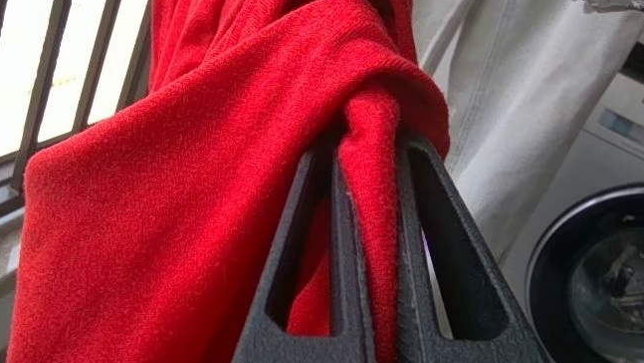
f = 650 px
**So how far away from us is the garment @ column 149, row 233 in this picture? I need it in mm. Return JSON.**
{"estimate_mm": 140}

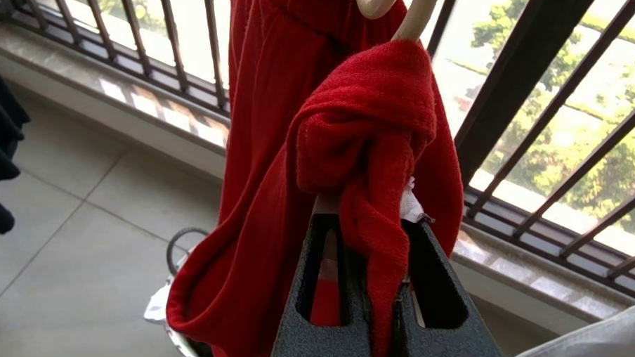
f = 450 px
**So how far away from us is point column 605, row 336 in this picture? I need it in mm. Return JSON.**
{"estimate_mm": 656}

